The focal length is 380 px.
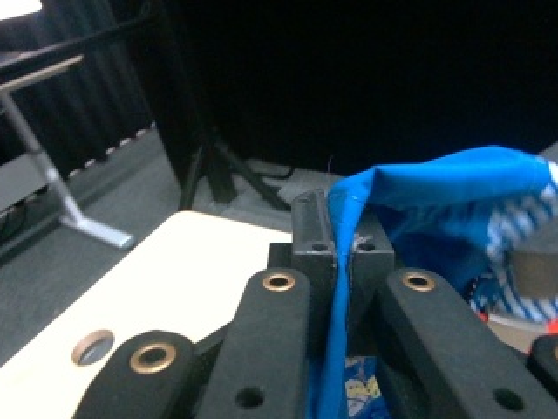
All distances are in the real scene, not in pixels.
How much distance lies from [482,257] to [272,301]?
2.62 inches

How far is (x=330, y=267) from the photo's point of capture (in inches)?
3.12

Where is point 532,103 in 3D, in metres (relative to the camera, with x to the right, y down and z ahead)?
(0.743, -0.309, 1.075)

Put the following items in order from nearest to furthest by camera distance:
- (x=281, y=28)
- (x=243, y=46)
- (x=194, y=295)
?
(x=194, y=295) < (x=281, y=28) < (x=243, y=46)

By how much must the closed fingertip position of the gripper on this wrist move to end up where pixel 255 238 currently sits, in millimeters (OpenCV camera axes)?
(-47, 34, 436)

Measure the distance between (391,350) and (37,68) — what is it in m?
1.231

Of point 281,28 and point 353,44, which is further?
point 281,28

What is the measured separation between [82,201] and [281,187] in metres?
1.044

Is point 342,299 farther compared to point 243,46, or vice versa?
point 243,46

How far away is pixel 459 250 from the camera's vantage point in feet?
0.332

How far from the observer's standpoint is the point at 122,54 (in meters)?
2.294

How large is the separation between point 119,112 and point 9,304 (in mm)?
1311

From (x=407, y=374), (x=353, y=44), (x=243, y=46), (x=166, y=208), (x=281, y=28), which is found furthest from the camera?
(x=166, y=208)

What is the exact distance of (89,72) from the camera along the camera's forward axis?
215.1cm

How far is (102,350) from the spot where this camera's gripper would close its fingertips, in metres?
0.418

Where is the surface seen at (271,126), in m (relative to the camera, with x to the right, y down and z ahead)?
(-0.032, -0.361, 1.656)

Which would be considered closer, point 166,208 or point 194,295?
point 194,295

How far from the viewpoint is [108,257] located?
1.565 metres

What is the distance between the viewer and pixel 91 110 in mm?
2196

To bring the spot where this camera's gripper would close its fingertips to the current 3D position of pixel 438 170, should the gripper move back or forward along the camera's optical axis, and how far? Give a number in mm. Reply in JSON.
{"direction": "back", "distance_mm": 29}

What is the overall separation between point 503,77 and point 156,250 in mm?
1070

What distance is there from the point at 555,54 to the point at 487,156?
1191 mm

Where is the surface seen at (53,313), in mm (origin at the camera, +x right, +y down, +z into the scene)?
(-800, 369, 1361)

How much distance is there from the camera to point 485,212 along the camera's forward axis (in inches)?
3.90

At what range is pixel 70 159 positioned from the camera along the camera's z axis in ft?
7.068

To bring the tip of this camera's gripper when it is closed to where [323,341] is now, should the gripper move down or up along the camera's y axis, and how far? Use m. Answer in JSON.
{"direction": "down", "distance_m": 0.020}

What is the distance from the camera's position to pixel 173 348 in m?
0.061
